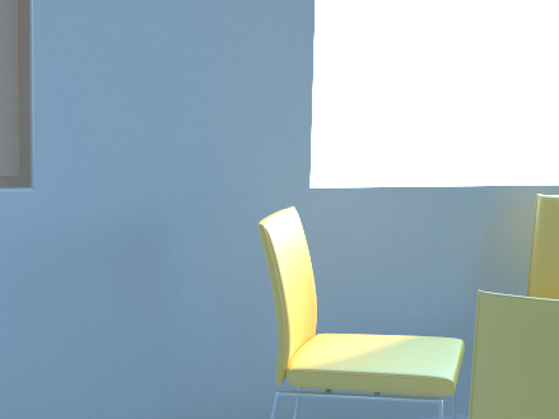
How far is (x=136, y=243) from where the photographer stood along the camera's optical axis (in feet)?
10.1

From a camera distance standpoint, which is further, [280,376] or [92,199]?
[92,199]

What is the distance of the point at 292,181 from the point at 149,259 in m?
0.45

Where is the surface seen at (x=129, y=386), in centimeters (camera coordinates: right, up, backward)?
(-41, -48, -312)

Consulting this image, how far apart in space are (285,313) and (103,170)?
0.73 m

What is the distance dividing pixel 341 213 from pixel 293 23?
0.56 metres

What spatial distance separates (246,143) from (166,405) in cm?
76

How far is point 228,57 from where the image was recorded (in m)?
3.09

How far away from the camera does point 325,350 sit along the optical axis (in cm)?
275

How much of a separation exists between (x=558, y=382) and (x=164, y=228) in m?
1.46

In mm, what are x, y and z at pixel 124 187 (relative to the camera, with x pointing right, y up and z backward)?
(-412, 57, -3046)

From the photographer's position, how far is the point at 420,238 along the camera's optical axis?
3345mm

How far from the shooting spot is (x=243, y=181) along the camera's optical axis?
3.15 metres

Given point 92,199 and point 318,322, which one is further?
point 318,322

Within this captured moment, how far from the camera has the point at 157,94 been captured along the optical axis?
304 cm

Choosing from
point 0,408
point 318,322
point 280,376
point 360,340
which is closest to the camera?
point 280,376

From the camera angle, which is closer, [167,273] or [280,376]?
[280,376]

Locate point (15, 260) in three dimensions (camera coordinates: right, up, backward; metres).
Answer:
(-0.68, -0.13, -2.98)

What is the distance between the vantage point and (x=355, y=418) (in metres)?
3.36

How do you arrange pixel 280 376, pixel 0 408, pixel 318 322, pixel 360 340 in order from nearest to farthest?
pixel 280 376
pixel 360 340
pixel 0 408
pixel 318 322

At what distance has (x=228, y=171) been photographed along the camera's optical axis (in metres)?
3.13

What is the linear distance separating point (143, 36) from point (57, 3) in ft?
0.76

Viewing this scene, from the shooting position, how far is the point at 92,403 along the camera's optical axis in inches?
122
